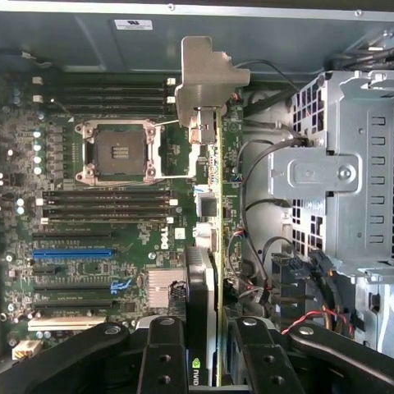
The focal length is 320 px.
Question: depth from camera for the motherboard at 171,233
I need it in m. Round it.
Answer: 0.38 metres

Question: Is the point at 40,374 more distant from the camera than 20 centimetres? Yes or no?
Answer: no

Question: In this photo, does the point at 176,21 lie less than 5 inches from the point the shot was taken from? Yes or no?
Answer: no

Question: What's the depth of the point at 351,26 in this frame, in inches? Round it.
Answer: 10 inches

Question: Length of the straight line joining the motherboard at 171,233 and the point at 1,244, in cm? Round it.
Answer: 20 centimetres

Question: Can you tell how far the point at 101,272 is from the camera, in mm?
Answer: 375 millimetres

